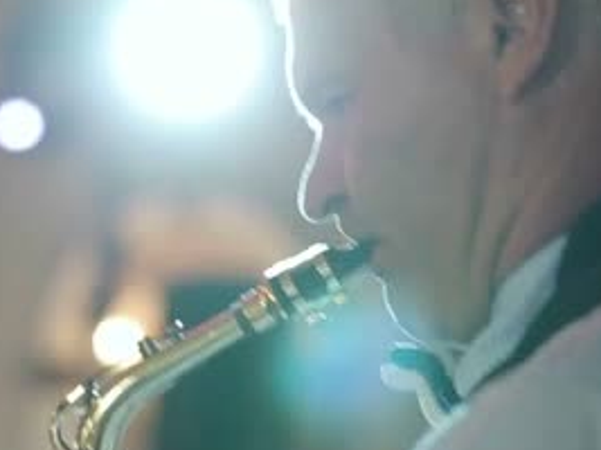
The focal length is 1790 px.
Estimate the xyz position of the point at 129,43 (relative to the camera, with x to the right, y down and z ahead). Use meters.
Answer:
(-0.50, -0.53, 5.21)

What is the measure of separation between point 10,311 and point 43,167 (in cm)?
50

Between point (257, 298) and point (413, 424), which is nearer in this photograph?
point (257, 298)

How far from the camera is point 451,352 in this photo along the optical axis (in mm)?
1143

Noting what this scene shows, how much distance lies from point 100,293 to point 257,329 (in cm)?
449

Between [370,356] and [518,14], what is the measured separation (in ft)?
14.4

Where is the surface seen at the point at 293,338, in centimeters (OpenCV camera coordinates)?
(-2, 33, 526)

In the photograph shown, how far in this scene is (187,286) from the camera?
4.86m

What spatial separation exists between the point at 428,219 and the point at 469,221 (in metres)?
0.03

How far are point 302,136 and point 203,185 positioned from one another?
0.41 m

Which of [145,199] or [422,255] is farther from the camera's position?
[145,199]

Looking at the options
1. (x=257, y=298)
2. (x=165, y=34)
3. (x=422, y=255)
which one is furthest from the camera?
(x=165, y=34)

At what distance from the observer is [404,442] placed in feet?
17.7

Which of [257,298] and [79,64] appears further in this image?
[79,64]

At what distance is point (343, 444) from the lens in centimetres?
542

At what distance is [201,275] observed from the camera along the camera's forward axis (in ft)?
19.4

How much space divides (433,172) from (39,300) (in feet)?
16.7

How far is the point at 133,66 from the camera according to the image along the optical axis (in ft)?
17.0

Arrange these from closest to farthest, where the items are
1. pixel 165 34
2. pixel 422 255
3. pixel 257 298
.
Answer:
1. pixel 422 255
2. pixel 257 298
3. pixel 165 34

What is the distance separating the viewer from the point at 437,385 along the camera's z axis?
1172 mm

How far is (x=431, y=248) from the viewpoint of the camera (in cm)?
107

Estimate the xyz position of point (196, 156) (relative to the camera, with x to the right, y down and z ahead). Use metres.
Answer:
(-0.34, -0.23, 5.90)

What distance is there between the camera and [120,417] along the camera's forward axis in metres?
1.77
